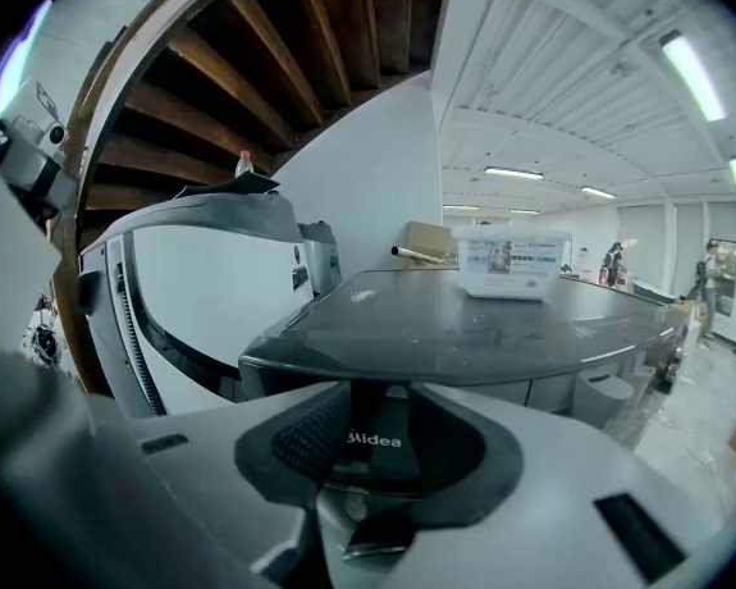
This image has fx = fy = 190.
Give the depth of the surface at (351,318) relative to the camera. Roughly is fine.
21 centimetres.
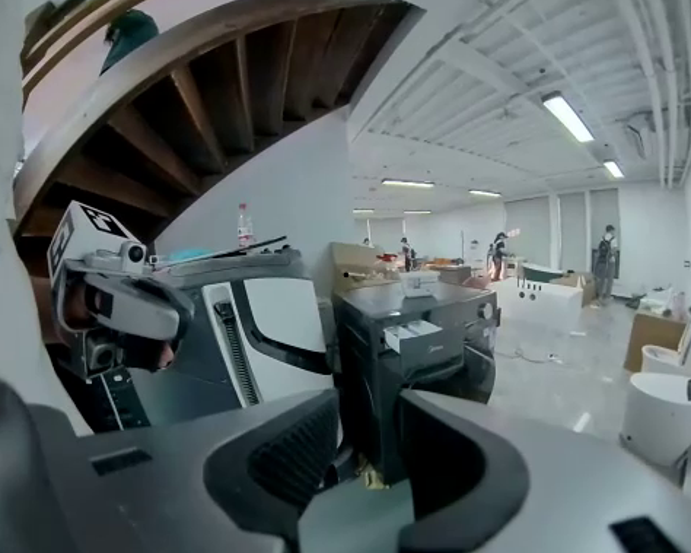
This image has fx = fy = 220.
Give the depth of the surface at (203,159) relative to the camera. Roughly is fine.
129 centimetres.
